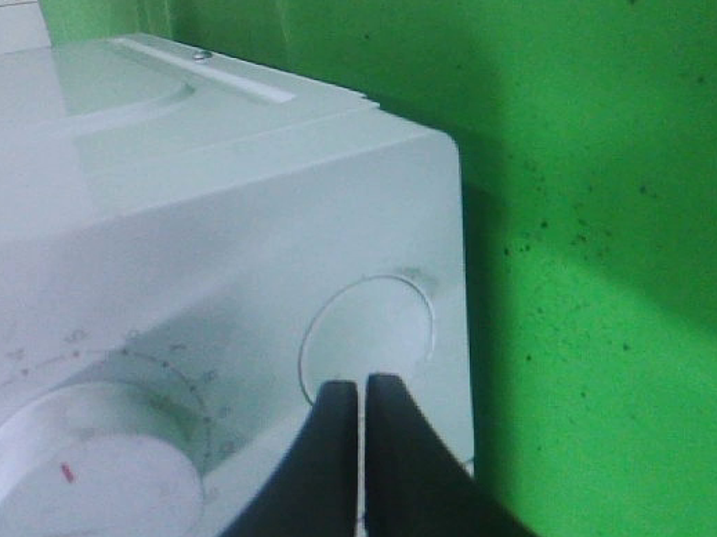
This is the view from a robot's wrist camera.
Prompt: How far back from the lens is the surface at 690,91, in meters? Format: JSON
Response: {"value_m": 0.120}

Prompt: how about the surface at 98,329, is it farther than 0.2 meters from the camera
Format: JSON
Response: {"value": false}

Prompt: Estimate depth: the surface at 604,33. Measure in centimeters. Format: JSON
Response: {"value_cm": 13.2}

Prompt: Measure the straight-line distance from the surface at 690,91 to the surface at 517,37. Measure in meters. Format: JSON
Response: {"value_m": 0.044}

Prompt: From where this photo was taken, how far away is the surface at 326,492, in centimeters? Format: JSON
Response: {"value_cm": 8.1}

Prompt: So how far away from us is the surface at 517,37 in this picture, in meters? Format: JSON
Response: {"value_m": 0.152}

